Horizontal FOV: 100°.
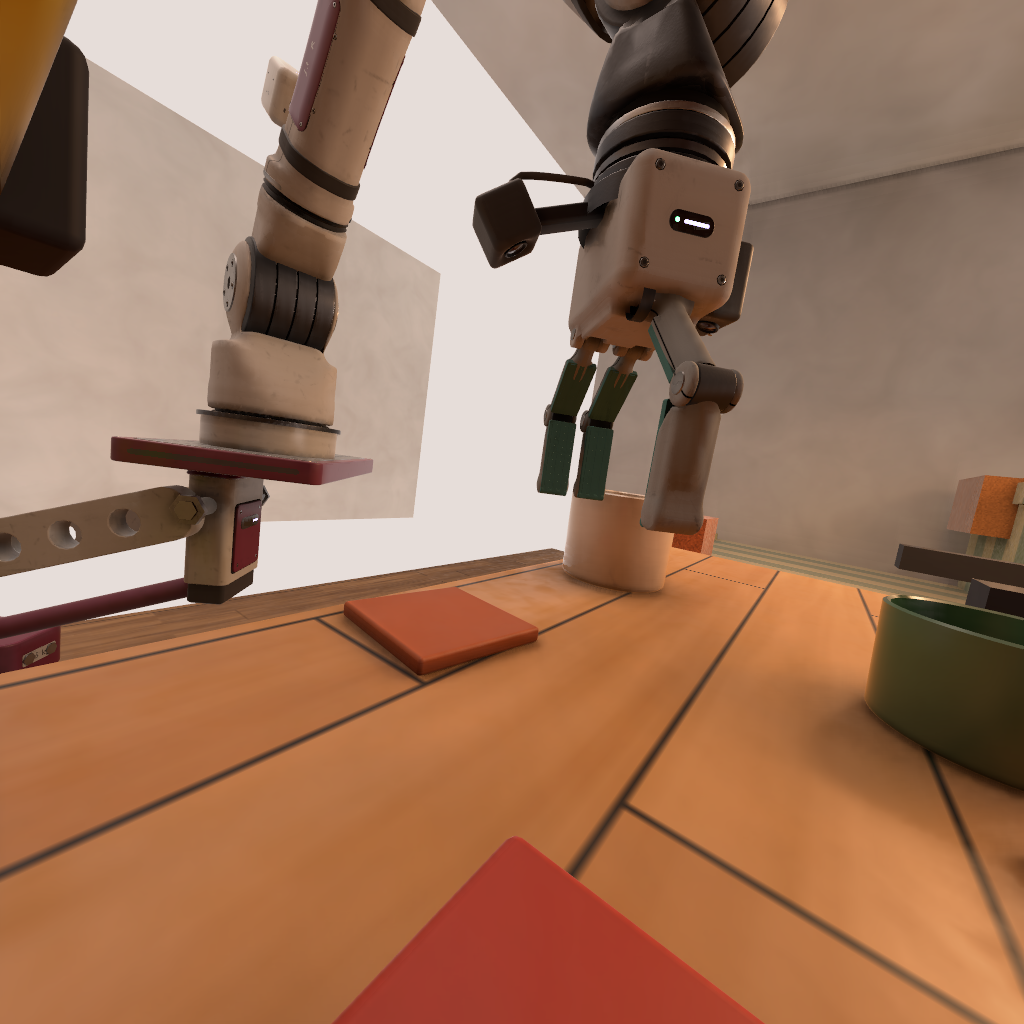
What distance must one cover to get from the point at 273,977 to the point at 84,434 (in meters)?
3.886

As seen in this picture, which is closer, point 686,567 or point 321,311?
point 686,567

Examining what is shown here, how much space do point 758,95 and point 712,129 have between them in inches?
118.00

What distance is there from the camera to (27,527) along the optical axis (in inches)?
18.62

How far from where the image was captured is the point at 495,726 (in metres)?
0.145

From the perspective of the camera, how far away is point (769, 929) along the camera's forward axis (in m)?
0.089

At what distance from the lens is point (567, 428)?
10.95 inches

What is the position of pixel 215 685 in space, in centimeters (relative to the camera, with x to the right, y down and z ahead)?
(-10.1, 5.9, 14.6)

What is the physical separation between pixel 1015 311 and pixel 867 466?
98.3 centimetres

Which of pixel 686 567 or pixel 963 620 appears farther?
pixel 686 567

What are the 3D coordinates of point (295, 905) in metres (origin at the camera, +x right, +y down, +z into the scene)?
(-0.041, 0.075, 0.081)

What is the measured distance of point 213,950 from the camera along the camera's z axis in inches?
2.86

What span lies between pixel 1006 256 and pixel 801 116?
1.321 m

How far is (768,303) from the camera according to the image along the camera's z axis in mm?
2903

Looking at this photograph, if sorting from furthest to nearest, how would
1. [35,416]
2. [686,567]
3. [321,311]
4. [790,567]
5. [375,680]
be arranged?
[35,416], [790,567], [321,311], [686,567], [375,680]

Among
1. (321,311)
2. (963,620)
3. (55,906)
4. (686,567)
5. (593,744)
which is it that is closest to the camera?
(55,906)

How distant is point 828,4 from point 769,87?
0.383m

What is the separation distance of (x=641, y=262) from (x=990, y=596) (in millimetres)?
667

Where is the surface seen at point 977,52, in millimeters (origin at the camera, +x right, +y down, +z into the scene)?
(1981, -1956, 1814)

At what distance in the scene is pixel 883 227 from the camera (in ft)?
8.371

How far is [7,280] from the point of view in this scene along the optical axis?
2411mm

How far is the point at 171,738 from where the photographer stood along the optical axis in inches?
4.69

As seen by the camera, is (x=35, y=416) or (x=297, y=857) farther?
(x=35, y=416)
